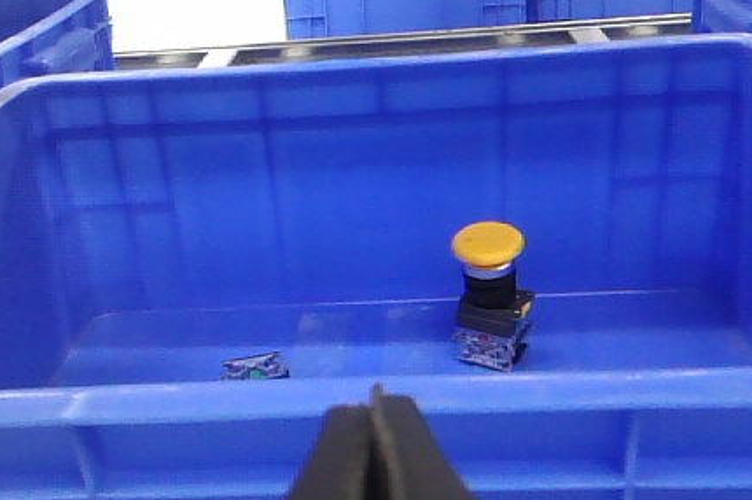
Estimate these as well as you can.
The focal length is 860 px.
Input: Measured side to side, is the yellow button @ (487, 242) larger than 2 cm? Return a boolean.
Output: True
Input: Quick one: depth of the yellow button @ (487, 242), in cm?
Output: Approximately 45.9 cm
